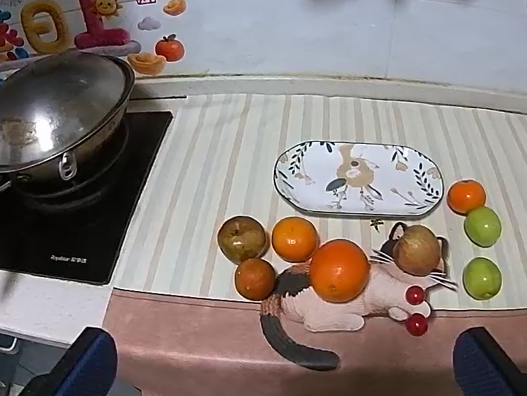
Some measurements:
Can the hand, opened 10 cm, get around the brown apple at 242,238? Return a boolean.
true

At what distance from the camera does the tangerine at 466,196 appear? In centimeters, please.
60.7 cm

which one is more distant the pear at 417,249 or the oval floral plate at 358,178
the oval floral plate

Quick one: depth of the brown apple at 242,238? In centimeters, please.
55.2 cm

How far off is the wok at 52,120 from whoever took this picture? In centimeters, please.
54.4 cm

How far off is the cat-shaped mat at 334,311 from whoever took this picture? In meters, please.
0.535 m

